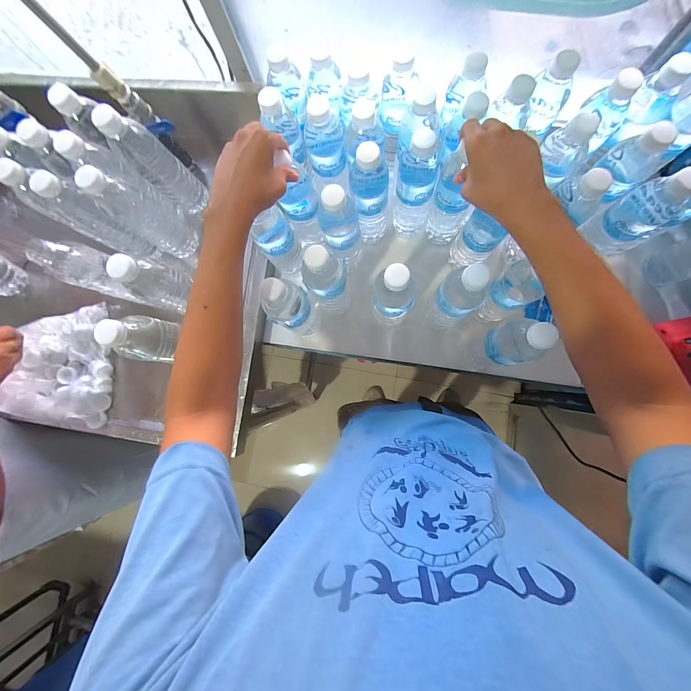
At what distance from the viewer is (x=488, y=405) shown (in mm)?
1442

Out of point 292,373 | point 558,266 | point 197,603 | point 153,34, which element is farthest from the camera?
point 292,373

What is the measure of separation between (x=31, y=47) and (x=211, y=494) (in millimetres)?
910

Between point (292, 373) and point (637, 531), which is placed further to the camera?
point (292, 373)

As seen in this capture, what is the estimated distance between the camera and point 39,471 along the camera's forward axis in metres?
0.58

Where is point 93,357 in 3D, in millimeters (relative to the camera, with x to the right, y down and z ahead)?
(-469, 22, 559)

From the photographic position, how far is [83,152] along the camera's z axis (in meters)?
0.40

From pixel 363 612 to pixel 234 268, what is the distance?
32.4 centimetres

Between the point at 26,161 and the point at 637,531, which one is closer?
the point at 637,531

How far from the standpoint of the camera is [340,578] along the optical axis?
0.692 feet

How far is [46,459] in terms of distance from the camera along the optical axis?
0.59 m

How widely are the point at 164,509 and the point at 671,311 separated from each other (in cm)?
81.8

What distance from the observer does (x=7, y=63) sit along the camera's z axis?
611 millimetres

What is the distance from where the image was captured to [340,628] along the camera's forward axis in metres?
0.18

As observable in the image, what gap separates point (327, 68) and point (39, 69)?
0.66 metres

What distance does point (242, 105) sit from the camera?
530mm

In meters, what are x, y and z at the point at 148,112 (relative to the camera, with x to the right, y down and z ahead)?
(-0.313, -0.370, 0.476)

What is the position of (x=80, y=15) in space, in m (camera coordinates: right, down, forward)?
(-0.440, -0.548, 0.499)

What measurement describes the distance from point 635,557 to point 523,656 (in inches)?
5.33

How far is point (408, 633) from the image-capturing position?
6.77 inches

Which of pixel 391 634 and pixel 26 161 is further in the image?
pixel 26 161

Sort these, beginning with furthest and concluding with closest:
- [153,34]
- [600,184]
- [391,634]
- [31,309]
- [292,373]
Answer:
[292,373] > [31,309] > [153,34] > [600,184] > [391,634]

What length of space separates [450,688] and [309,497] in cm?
19.1
